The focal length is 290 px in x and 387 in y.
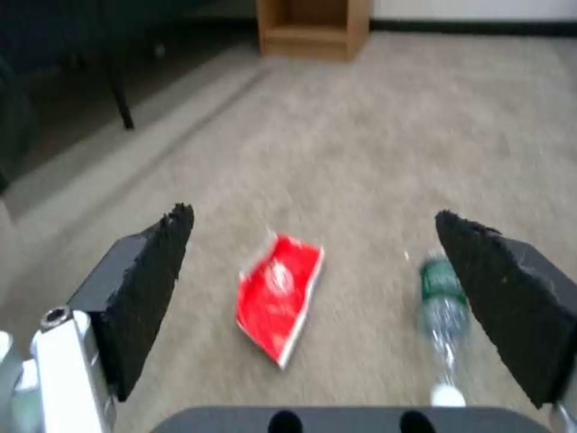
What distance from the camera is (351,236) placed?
507 millimetres

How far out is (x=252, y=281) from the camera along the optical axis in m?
0.391

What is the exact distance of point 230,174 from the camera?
66.6cm

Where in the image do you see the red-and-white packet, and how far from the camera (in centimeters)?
(280, 296), 39.6 centimeters

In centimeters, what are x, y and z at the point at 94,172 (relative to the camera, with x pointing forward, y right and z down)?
(71.8, -48.1, -8.3)

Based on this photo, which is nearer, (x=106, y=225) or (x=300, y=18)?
(x=106, y=225)

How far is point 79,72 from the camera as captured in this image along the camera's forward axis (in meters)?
1.346

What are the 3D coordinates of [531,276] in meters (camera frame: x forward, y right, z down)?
(0.077, 0.064, 0.012)

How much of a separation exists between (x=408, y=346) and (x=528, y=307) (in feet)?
1.066

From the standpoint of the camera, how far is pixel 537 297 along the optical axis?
7.4 cm

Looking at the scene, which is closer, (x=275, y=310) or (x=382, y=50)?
(x=275, y=310)

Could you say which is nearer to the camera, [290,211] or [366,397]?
[366,397]

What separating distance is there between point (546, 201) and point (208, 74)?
3.571 ft

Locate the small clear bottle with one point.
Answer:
[443,313]

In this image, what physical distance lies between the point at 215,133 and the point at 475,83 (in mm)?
801

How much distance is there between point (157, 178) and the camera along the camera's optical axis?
67.9 centimetres

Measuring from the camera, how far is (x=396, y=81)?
0.961 meters

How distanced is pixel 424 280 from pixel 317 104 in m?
0.610

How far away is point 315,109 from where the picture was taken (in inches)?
33.96
